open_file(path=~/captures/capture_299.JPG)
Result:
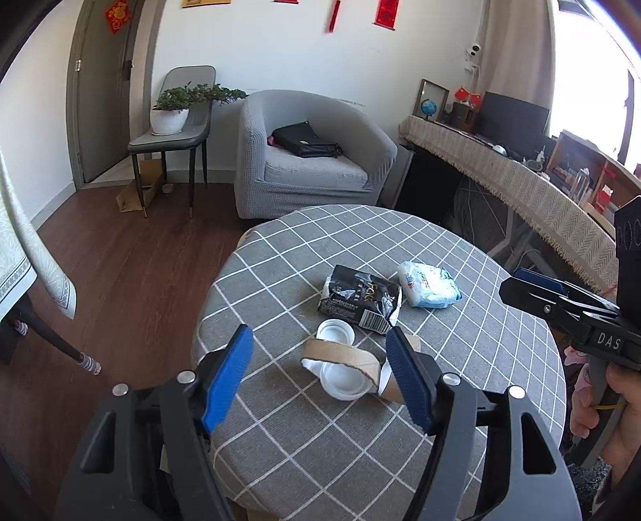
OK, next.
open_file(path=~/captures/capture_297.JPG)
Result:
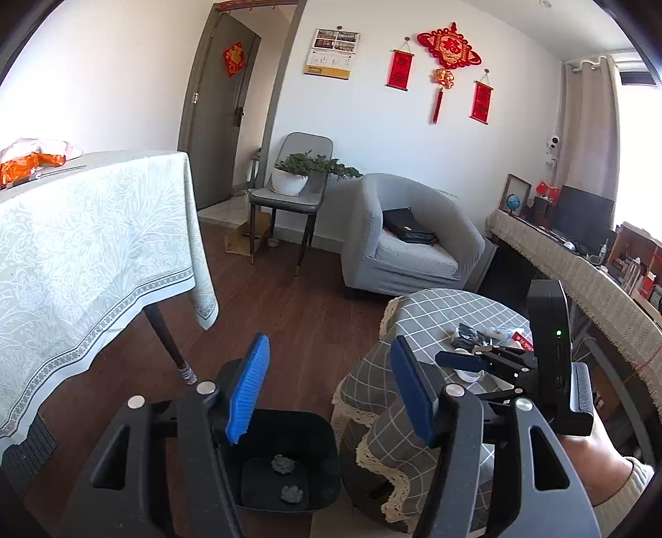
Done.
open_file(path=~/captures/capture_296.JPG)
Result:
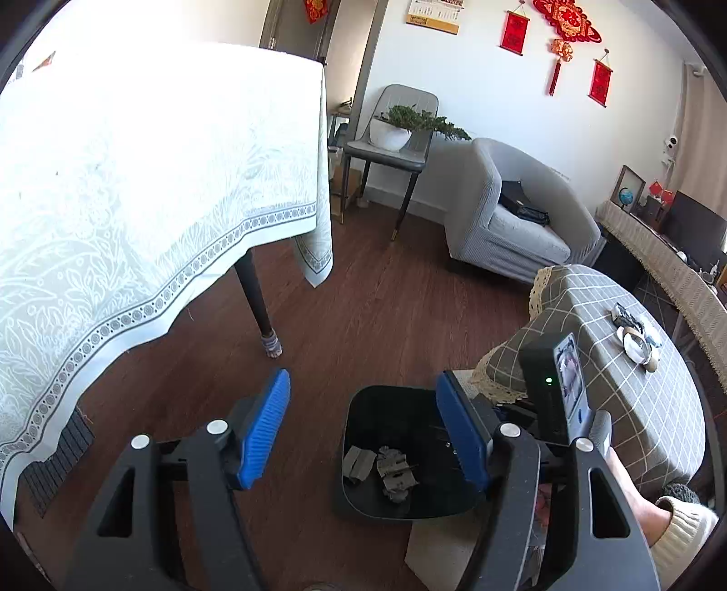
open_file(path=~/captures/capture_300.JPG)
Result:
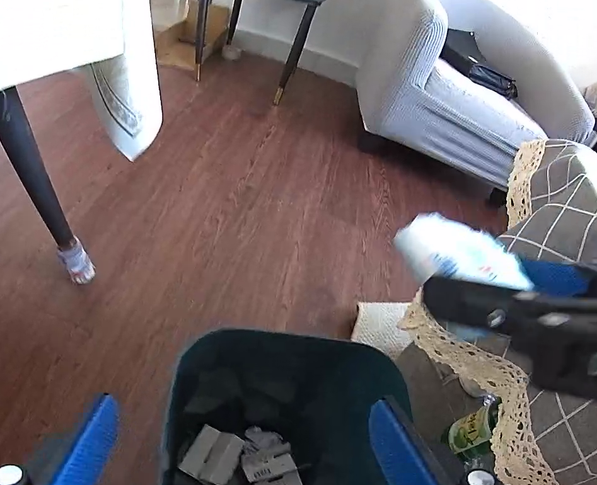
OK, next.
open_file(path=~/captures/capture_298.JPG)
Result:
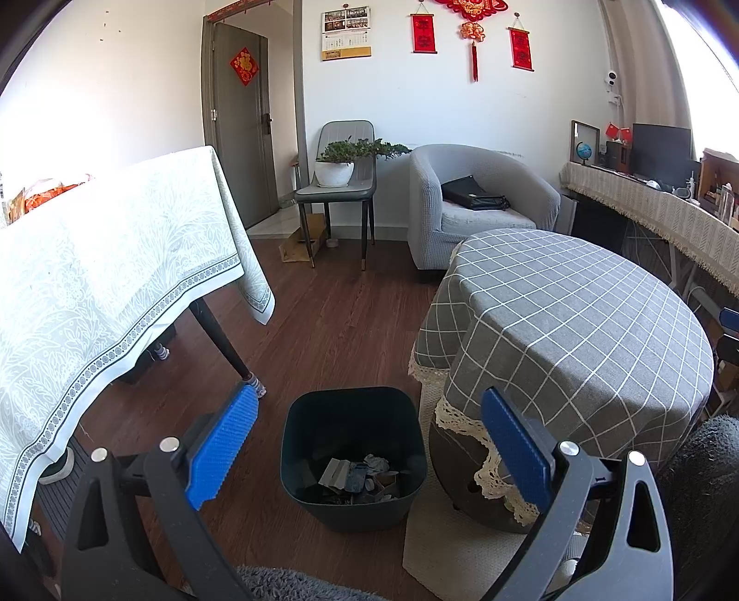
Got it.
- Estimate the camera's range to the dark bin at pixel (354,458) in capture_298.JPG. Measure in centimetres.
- About 62.2 cm from the camera.
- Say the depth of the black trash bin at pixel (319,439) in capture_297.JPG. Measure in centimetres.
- The black trash bin at pixel (319,439) in capture_297.JPG sits about 48.6 cm away.
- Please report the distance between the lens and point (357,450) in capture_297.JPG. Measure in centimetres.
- 32.4 cm from the camera.
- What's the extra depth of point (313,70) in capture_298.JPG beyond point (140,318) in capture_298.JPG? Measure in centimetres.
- Point (313,70) in capture_298.JPG is farther by 99.6 cm.
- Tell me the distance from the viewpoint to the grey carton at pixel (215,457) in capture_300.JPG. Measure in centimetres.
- Roughly 44.1 cm from the viewpoint.
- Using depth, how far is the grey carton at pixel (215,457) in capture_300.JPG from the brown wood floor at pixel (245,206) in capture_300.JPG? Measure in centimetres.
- Just about 56.0 cm.
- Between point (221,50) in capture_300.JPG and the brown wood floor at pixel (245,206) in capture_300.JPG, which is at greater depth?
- That's point (221,50) in capture_300.JPG.
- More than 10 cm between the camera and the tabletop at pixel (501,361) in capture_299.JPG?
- yes
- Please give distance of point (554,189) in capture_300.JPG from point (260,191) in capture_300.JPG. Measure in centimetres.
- Approximately 70.6 cm.
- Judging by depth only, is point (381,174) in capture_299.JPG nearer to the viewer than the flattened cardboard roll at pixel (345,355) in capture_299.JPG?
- no
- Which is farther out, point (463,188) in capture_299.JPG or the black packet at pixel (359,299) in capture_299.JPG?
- Point (463,188) in capture_299.JPG is deeper.
